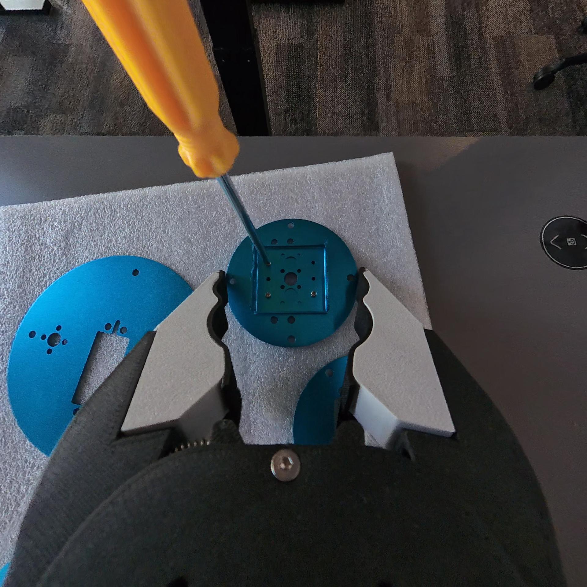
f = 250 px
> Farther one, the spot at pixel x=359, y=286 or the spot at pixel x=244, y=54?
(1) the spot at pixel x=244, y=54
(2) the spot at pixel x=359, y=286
(1) the spot at pixel x=244, y=54
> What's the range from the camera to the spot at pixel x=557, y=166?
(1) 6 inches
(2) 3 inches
(1) 6 inches
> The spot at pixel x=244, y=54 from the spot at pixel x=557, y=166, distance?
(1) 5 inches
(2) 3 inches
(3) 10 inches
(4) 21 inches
(4) 21 inches
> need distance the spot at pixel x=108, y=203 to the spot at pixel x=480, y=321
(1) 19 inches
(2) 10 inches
(2) 10 inches
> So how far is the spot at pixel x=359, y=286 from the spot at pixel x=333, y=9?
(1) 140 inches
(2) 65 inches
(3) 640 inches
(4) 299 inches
(2) 65 inches
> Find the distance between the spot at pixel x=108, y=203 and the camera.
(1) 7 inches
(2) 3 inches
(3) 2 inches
(1) 7 inches
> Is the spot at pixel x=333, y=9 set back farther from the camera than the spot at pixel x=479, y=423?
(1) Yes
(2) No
(1) Yes
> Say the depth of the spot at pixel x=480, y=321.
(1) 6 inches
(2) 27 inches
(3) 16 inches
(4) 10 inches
(1) 6 inches
